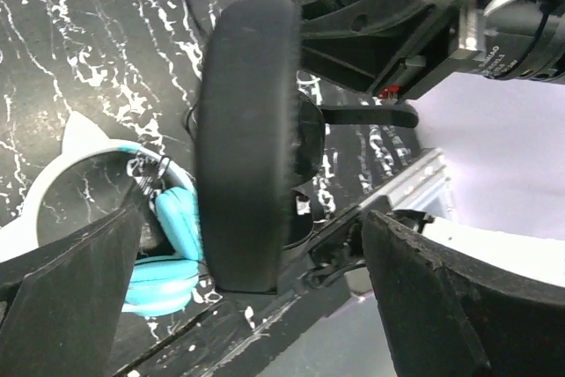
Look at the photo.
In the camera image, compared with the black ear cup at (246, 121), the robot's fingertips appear lower.
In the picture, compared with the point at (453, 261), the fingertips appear higher.
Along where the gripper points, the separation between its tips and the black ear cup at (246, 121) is 2.3 centimetres.
